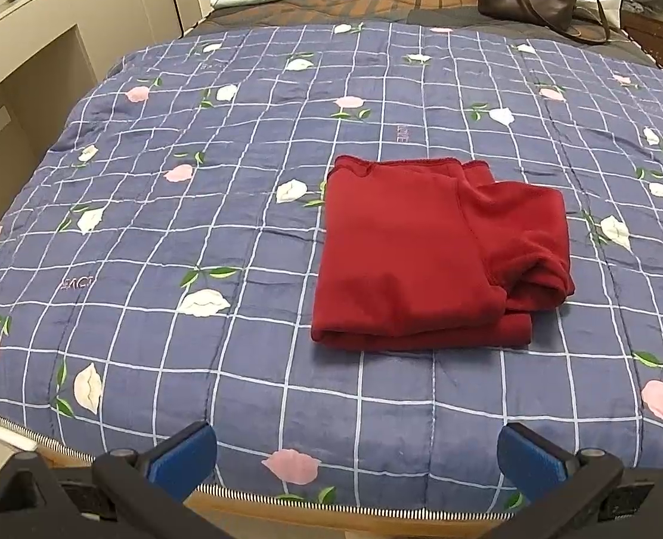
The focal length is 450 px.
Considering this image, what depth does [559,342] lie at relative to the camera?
15.42 inches

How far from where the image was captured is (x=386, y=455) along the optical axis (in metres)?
0.358

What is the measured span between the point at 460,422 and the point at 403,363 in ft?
0.255

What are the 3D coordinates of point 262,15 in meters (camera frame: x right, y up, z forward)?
(-0.227, 0.815, 1.244)

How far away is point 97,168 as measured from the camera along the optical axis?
0.698m

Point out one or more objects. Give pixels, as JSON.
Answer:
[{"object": "folded red garment", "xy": [431, 258]}]

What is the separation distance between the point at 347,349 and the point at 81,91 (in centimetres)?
162.5

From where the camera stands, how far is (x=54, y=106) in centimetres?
147.8

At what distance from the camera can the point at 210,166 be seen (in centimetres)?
64.4

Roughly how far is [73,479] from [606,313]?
0.482 metres

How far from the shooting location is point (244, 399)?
394 mm

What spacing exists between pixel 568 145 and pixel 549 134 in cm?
3.9

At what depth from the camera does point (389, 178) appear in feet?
1.747

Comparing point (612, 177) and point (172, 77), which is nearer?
point (612, 177)

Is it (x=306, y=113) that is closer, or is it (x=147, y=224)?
(x=147, y=224)

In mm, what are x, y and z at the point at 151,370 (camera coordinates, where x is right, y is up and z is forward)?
(-186, -98, 420)

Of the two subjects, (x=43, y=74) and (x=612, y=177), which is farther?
(x=43, y=74)

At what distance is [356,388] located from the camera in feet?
1.286
